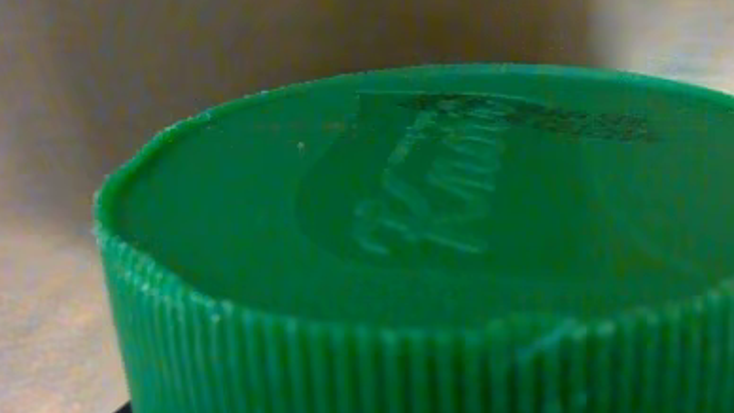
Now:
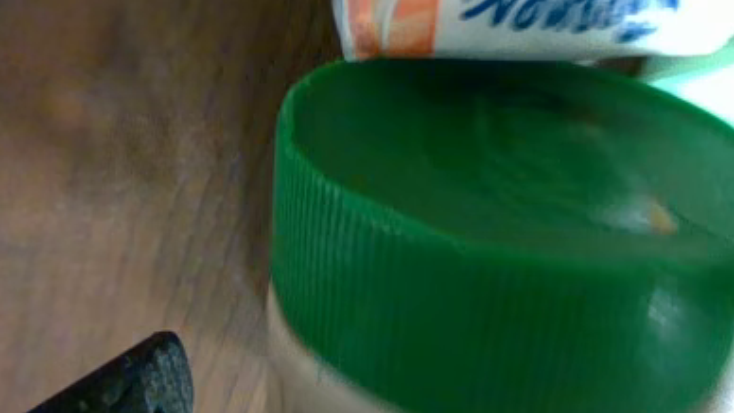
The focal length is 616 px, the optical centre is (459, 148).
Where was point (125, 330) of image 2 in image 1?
out of view
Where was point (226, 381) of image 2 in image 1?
out of view
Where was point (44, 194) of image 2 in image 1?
out of view
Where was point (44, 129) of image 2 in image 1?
out of view
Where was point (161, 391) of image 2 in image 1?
on the gripper
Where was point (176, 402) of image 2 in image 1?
on the gripper
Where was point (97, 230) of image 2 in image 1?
out of view
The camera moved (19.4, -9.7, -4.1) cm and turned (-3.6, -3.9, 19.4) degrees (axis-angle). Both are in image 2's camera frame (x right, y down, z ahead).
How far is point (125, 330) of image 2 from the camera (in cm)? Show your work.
Same point in image 1: out of view, so can't triangulate
Depth by eye ≈ 13.7 cm
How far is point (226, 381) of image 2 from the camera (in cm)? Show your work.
Same point in image 1: out of view, so can't triangulate
Depth by eye ≈ 14.7 cm
